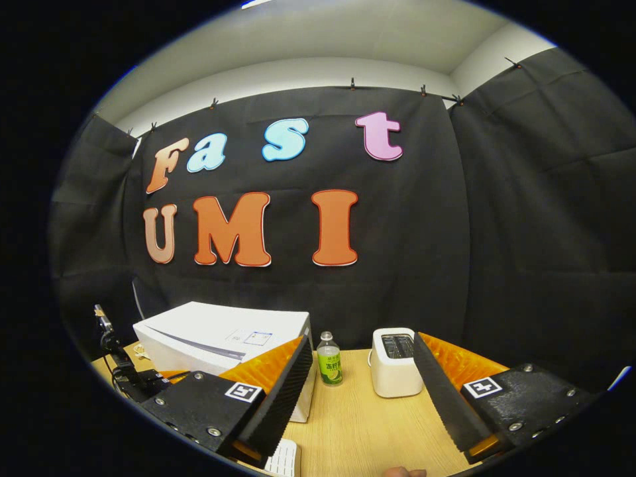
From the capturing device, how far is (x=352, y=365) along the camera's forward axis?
542 millimetres

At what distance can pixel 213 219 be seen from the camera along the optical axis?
0.780 m

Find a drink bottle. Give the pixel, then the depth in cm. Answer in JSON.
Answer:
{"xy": [328, 360], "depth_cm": 45.6}

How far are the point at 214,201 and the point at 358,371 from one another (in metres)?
0.859

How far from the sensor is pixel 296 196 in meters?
0.753

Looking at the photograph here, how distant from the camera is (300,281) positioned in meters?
0.734

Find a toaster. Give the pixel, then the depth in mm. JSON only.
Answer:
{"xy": [396, 361], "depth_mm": 349}

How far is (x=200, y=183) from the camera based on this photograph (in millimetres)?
800

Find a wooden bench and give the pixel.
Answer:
[364, 424]

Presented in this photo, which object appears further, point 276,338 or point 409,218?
point 409,218

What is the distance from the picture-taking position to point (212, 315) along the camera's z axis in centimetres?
50.0

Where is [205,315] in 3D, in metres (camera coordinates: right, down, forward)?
(-0.323, 0.230, 0.493)

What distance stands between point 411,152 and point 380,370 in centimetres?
86.8

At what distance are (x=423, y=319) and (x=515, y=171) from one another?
0.752m

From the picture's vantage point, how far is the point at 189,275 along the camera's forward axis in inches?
31.04

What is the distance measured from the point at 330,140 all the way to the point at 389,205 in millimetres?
378

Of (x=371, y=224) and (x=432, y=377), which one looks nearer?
(x=432, y=377)

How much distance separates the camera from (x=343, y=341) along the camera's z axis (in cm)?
70.8

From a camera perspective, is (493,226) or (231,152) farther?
(231,152)

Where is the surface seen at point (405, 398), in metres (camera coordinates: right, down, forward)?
(0.181, 0.432, 0.331)
